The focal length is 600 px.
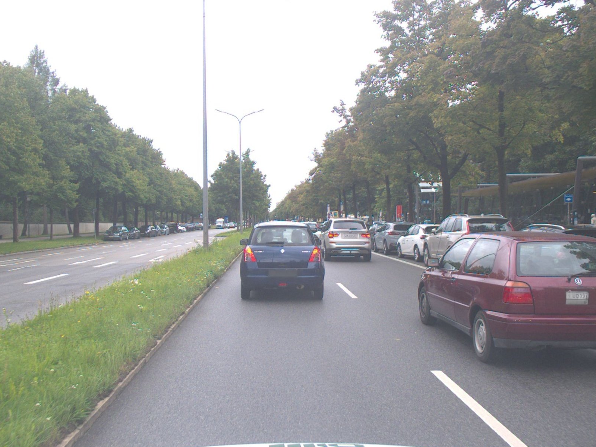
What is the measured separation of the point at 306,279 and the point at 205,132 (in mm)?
12064

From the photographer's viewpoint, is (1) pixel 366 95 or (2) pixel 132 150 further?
(2) pixel 132 150

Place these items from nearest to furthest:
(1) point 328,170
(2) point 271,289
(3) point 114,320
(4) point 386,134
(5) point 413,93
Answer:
1. (3) point 114,320
2. (2) point 271,289
3. (4) point 386,134
4. (5) point 413,93
5. (1) point 328,170

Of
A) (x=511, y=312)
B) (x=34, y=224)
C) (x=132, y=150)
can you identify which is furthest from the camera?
(x=34, y=224)

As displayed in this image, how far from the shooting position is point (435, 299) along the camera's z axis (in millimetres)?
8823

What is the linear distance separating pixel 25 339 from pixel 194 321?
10.4ft

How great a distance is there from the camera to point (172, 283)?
1131cm

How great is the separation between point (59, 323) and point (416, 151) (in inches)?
1092

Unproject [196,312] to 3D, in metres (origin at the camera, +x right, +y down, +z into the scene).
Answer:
(-1.74, 1.45, 10.28)

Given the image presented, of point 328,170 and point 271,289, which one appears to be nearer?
point 271,289

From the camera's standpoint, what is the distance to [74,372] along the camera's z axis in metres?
4.89

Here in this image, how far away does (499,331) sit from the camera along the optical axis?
639 centimetres

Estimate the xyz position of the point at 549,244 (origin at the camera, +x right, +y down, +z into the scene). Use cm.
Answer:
(253, 20, 613)

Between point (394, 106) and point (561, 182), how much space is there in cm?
1674

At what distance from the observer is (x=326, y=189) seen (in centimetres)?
7580

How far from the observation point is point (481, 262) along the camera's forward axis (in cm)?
715

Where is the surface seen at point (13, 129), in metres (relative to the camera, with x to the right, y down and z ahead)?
(-17.15, -5.42, 35.88)

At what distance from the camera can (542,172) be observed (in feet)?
131

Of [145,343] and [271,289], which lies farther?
[271,289]

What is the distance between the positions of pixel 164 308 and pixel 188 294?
1.87m

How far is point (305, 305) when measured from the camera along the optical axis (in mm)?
11130

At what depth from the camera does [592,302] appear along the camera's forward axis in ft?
18.7

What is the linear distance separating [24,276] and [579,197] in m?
26.6
